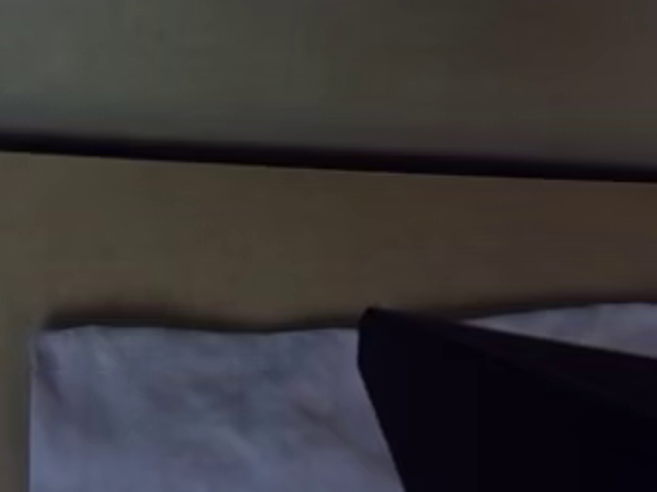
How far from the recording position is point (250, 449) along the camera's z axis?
26.1 cm

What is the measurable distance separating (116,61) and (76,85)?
0.86 inches

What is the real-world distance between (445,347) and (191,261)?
0.676 feet

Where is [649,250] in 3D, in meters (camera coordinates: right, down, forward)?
(0.170, 0.007, 0.370)

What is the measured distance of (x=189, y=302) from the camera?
0.278 metres

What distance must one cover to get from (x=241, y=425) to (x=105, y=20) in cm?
15.2

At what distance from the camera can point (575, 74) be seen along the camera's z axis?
1.022 feet

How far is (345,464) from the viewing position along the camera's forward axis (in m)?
0.270

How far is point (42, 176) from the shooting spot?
27.9 cm

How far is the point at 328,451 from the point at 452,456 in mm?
187

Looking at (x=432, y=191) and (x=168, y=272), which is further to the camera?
(x=432, y=191)

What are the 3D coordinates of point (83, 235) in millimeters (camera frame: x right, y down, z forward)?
(-92, -3, 275)

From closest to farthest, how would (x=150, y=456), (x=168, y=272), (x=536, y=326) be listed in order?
1. (x=150, y=456)
2. (x=168, y=272)
3. (x=536, y=326)

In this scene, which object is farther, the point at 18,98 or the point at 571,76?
the point at 571,76

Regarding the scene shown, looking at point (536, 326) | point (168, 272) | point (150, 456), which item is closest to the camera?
point (150, 456)

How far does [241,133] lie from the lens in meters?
0.320

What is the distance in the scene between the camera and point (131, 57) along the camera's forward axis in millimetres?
263

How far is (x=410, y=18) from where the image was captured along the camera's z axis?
26.6 centimetres

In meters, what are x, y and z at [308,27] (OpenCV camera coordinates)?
(-0.006, -0.078, 0.263)

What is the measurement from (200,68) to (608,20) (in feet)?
0.545

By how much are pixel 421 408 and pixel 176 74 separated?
0.210 m

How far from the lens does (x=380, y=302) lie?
1.010ft
